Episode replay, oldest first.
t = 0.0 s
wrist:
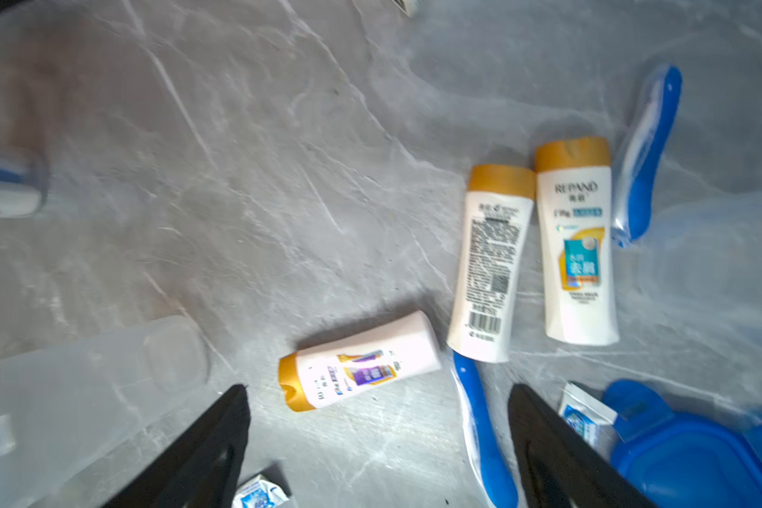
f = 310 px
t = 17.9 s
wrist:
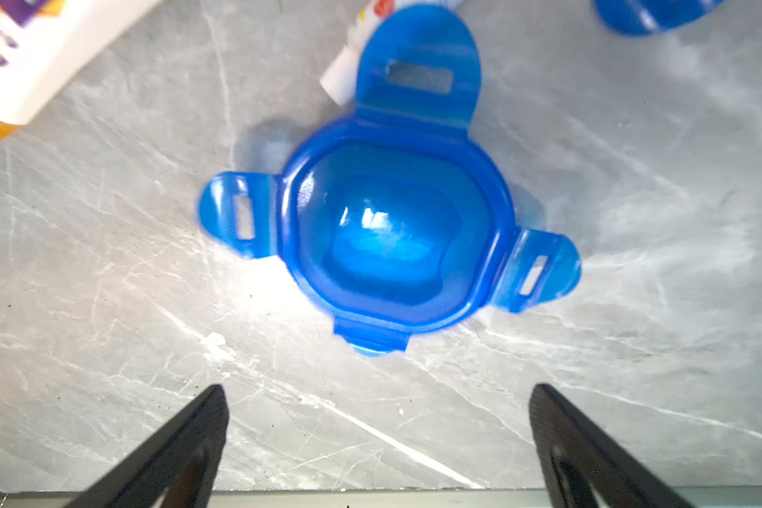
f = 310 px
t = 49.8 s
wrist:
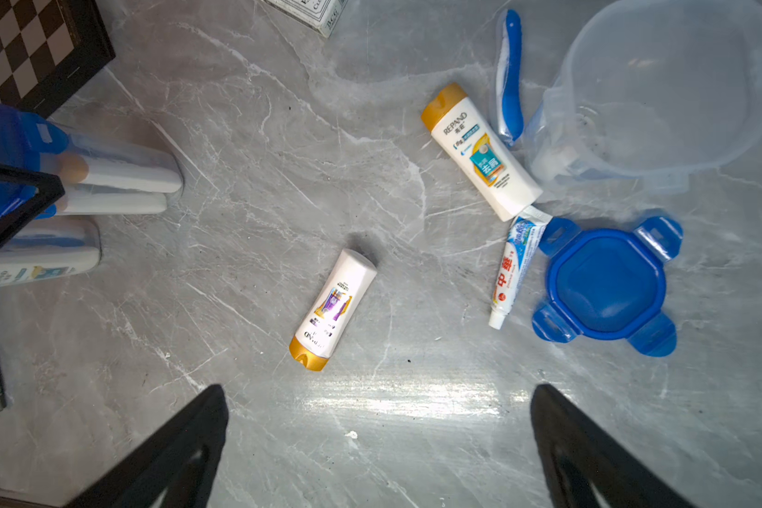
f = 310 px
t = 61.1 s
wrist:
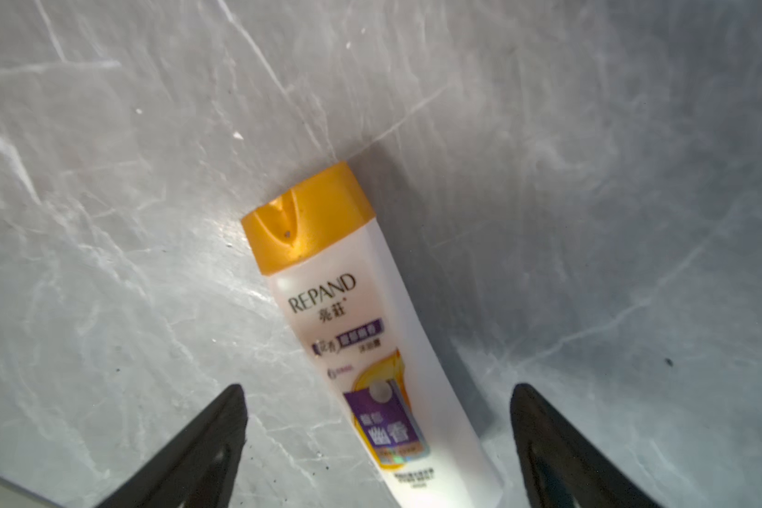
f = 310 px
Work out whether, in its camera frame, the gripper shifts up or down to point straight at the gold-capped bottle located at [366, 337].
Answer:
Direction: up.
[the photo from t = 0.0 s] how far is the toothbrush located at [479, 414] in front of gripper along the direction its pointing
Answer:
Roughly 2.9 inches ahead of the tips.
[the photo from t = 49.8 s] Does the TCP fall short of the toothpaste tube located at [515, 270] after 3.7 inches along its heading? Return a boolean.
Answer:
true
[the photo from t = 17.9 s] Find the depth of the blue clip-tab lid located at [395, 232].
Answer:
It's about 4.3 inches away.
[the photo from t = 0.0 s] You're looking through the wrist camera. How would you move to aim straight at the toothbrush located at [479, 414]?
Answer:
It needs 2.6 inches right and 4.5 inches down.
